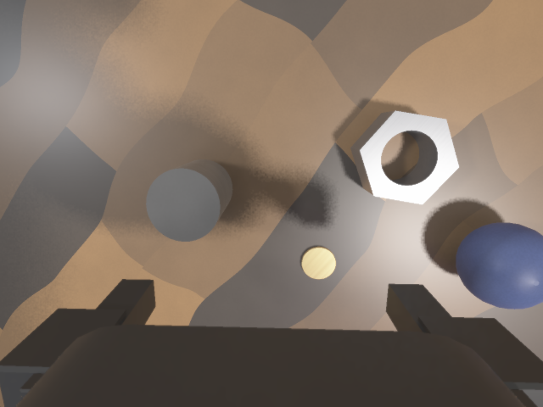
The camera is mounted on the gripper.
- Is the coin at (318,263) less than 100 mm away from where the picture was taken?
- No.
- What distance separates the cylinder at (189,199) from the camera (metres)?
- Depth: 0.141 m.
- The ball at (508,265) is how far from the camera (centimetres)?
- 15.3 cm, roughly.
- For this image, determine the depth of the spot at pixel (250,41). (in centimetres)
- Approximately 16.9 cm.
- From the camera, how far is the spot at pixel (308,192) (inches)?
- Estimated at 7.3 in.
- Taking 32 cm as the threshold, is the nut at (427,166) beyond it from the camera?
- No.
